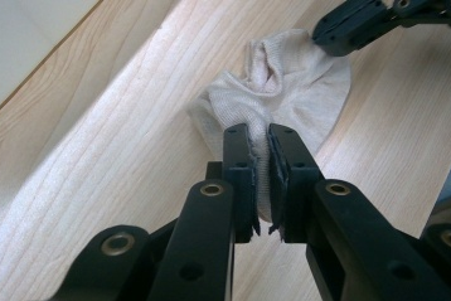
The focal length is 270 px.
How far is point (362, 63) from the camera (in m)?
0.21
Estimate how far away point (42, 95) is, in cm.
17.1
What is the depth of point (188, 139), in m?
0.18
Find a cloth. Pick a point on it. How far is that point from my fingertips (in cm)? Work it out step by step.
Where the fingertips would meet: at (250, 139), depth ≈ 10.8 cm
Cloth: at (290, 92), depth ≈ 18.5 cm
Forward = object depth - fingertip depth = 18.5 - 10.8 = 7.7 cm
Right of the fingertips ≈ 3.0 cm
Down from the fingertips ≈ -3.5 cm
Straight-line distance = √(forward² + right² + down²) = √(7.7² + 3.0² + (-3.5)²) = 9.0 cm
